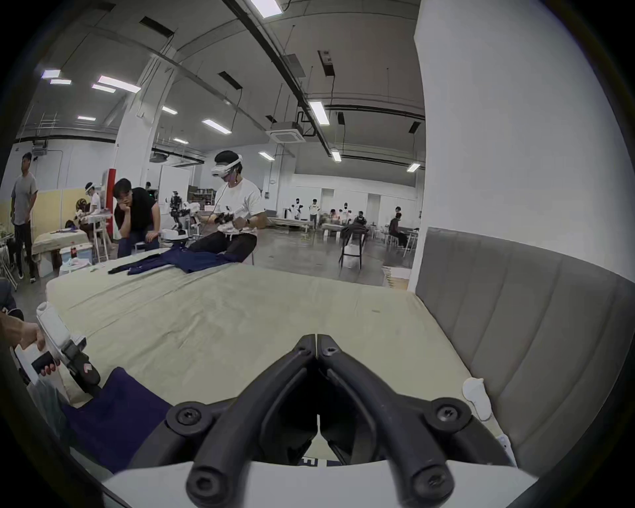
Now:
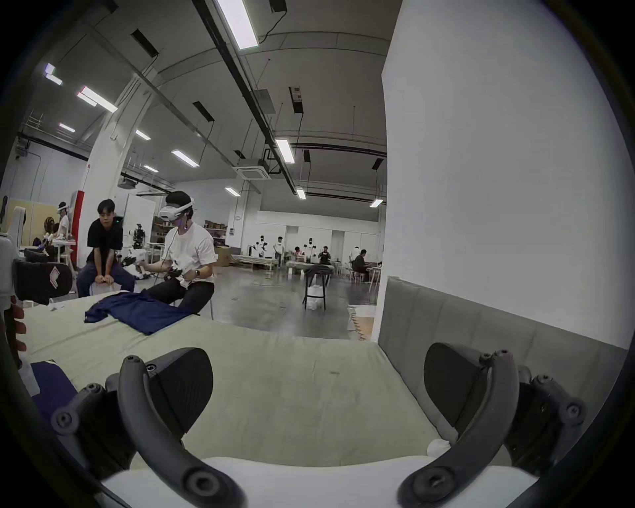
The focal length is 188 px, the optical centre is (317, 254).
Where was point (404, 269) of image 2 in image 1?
[442, 218]
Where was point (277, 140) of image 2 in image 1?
[310, 102]
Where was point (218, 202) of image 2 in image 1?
[252, 166]
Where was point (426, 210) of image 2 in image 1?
[464, 164]
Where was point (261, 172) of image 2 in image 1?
[295, 134]
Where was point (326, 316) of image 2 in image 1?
[362, 275]
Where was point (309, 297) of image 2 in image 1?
[345, 255]
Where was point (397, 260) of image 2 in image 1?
[436, 210]
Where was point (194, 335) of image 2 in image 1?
[240, 277]
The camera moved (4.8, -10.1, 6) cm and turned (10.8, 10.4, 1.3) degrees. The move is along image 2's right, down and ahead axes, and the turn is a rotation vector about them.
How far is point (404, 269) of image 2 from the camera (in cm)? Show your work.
Same point in image 1: (442, 218)
Lens distortion: too large to triangulate
Depth ≈ 100.5 cm
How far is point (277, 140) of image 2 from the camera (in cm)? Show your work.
Same point in image 1: (310, 102)
Lens distortion: too large to triangulate
Depth ≈ 379.5 cm
